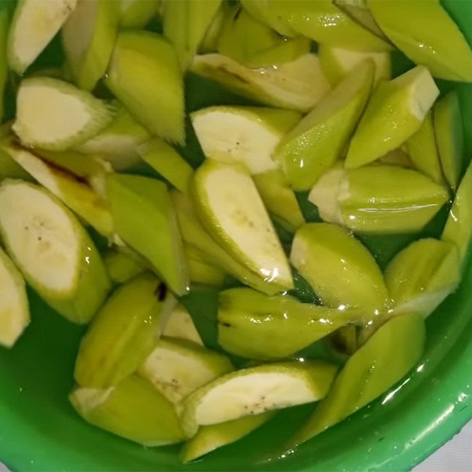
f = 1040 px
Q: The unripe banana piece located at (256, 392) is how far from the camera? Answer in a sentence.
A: Along the camera's viewing axis, the unripe banana piece located at (256, 392) is 44.0 cm out.
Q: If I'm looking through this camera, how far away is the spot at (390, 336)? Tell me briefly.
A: The depth of the spot at (390, 336) is 43.5 cm.
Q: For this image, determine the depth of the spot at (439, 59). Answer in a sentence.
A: Relative to the camera, the spot at (439, 59) sits at a depth of 45.1 cm.
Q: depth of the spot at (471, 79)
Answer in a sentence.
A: From the viewpoint of this photo, the spot at (471, 79) is 45.5 cm away.
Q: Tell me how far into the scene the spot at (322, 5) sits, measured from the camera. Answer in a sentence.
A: Seen from the camera, the spot at (322, 5) lies at a depth of 46.4 cm.
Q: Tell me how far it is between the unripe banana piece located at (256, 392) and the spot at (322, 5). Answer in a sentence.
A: distance from the unripe banana piece located at (256, 392) to the spot at (322, 5) is roughly 17.3 cm
